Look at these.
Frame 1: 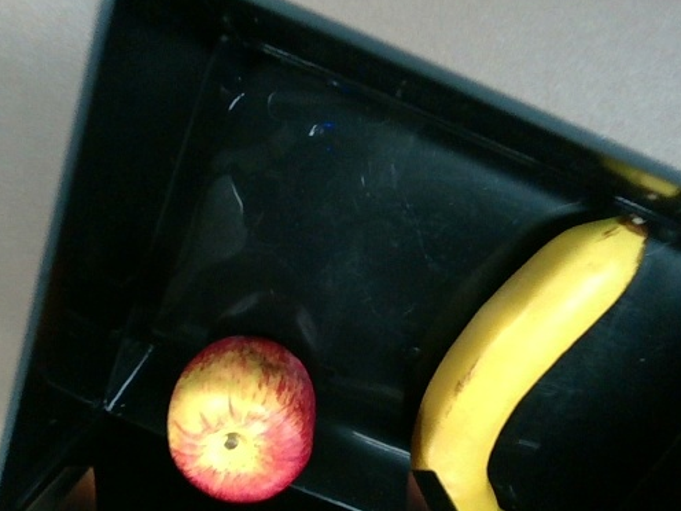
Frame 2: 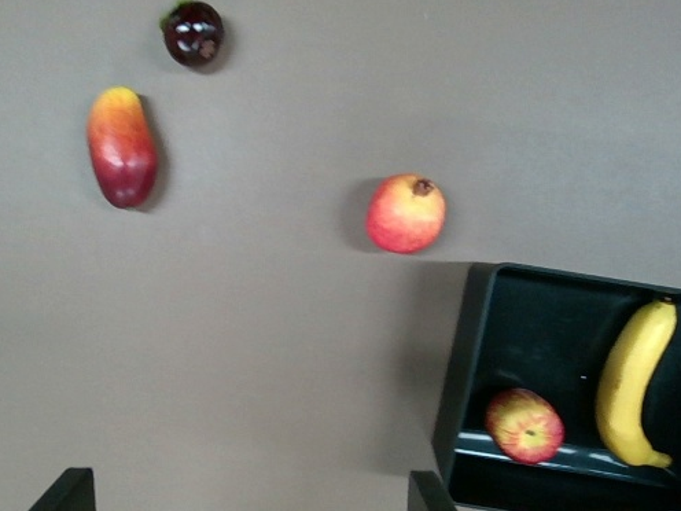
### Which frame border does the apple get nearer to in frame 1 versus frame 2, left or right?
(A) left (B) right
(A)

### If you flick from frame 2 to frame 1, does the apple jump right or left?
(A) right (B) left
(B)

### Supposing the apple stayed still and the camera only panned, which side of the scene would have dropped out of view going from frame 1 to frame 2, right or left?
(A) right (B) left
(A)

